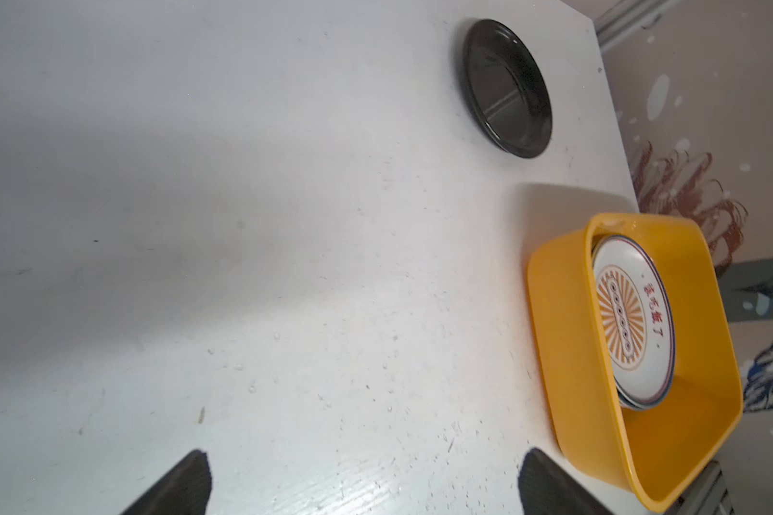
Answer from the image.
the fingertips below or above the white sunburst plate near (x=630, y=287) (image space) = below
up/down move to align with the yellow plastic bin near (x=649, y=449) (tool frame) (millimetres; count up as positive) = -209
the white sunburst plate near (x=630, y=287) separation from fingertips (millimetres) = 446
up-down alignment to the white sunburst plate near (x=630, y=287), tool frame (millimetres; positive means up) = -98
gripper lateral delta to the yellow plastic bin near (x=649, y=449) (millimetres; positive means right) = +298
